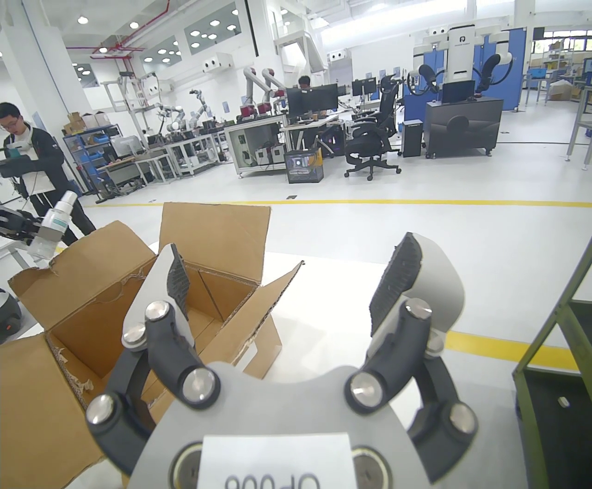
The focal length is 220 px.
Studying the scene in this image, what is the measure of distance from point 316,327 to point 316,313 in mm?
34

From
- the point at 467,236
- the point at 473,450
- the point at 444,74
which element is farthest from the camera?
the point at 444,74

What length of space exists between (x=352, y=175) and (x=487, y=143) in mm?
1900

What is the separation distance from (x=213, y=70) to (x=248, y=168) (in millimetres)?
4518

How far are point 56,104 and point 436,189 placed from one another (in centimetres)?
720.1

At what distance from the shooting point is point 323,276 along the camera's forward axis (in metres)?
0.56

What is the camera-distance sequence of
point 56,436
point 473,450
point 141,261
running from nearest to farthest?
point 56,436
point 141,261
point 473,450

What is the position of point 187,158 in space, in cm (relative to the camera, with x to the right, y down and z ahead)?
(-211.1, -174.0, 484.3)

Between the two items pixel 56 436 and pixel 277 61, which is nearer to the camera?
pixel 56 436

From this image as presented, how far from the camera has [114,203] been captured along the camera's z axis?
4.39 meters

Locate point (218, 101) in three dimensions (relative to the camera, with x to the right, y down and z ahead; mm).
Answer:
(-1956, -4056, 6509)

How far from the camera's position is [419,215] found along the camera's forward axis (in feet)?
6.11

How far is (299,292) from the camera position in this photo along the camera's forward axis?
0.53 metres

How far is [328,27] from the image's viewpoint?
16.965 feet

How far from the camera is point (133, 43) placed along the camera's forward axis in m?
6.21

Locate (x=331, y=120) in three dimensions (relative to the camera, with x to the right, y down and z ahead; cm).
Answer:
(72.1, -176.1, 327.6)

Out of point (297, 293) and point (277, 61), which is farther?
point (277, 61)

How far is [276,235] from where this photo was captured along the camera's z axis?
2.05 meters

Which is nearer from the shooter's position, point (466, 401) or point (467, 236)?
point (466, 401)

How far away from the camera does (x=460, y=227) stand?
63.29 inches

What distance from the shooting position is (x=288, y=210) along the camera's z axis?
8.096ft

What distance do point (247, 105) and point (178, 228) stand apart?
405.0cm

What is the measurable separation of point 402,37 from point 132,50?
25.005 feet
